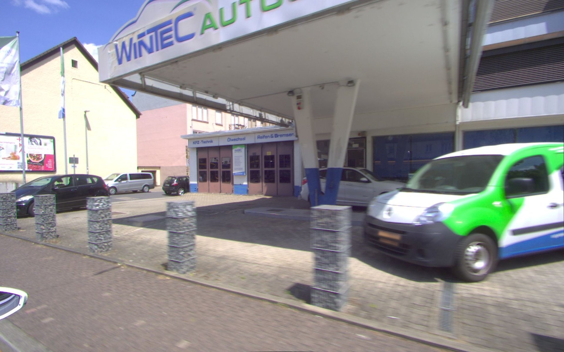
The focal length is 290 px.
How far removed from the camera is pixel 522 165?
4497mm

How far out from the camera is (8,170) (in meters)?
21.5

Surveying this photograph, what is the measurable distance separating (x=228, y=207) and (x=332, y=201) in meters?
5.07

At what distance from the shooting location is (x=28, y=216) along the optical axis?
34.4ft

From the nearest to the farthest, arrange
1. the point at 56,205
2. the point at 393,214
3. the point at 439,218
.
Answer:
the point at 439,218 < the point at 393,214 < the point at 56,205

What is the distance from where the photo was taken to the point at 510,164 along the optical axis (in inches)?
154

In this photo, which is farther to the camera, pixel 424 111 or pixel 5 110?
pixel 5 110

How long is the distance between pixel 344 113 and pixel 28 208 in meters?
11.5

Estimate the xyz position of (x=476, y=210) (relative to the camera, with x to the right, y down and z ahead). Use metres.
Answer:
(2.42, 0.35, 3.60)

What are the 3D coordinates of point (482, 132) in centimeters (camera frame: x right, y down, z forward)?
(806, -191, 1163)

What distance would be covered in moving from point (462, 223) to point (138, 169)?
106 feet

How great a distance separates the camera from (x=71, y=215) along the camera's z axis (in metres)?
10.5

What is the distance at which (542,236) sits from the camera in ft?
12.9

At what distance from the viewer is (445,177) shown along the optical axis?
4254mm

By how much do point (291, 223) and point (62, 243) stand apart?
5.36m

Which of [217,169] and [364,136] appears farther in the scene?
[217,169]

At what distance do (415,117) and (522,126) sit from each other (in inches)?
146

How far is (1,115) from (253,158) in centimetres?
1906

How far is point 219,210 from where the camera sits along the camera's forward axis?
11137 mm

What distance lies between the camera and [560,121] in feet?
34.0

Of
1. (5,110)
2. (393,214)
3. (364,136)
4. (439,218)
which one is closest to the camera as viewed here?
(439,218)

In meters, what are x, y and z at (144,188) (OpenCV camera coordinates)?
(-13.05, 0.67, 27.31)

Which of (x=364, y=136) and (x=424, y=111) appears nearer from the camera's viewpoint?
(x=424, y=111)
